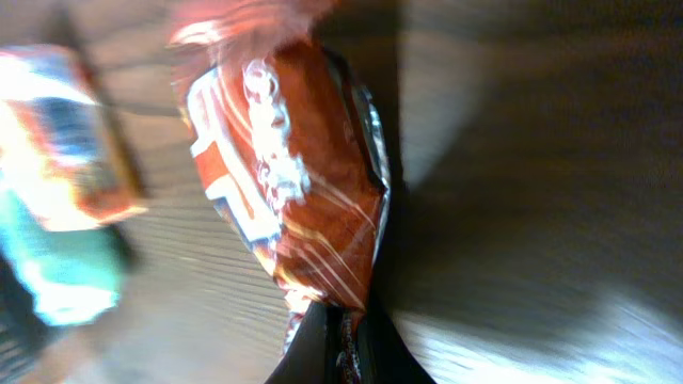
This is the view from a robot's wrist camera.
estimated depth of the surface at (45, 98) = 13.3 centimetres
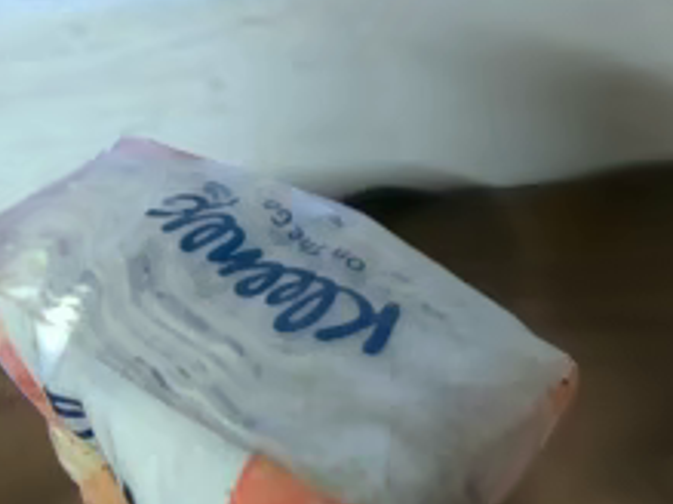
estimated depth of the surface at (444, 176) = 36.9 centimetres
